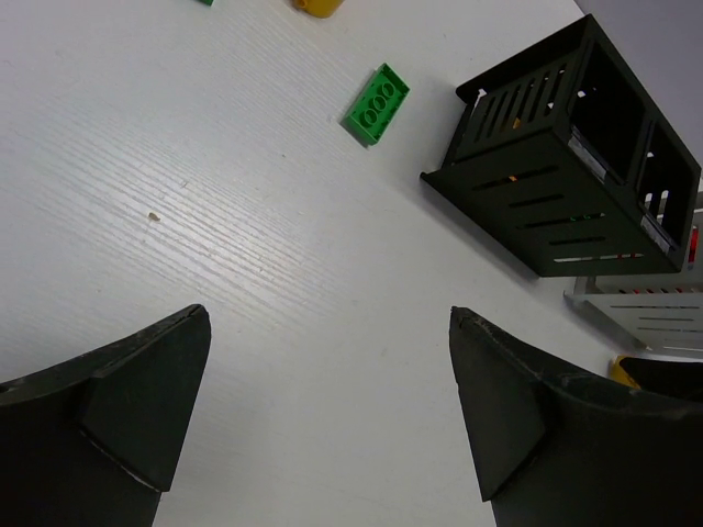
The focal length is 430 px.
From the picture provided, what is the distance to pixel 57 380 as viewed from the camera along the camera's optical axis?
8.2cm

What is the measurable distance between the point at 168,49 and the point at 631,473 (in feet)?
1.050

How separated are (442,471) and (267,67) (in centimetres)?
36.1

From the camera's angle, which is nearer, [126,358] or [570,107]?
[126,358]

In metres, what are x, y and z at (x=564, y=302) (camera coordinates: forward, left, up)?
(0.480, -0.247, -0.039)

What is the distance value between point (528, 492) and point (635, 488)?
0.103 feet

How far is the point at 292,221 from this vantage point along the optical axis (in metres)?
0.318

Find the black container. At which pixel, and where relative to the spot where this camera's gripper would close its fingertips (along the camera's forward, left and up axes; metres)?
(572, 164), offset (0.139, -0.160, 0.087)

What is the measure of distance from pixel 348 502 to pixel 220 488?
10.4 cm

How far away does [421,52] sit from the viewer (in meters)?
0.392

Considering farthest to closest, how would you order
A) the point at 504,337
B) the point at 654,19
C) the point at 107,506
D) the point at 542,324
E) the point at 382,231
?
the point at 654,19
the point at 542,324
the point at 382,231
the point at 504,337
the point at 107,506

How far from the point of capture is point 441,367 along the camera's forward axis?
1.255 ft

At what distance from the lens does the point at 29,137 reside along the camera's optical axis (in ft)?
0.786

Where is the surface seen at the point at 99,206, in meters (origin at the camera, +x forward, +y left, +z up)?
(0.255, 0.145, 0.036)

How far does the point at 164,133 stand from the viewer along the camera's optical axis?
0.276 metres

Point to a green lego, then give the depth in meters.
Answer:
(376, 103), 0.356 meters

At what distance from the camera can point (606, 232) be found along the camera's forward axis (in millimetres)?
341

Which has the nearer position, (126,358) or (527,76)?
(126,358)

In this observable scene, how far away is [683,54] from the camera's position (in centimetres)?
53.1
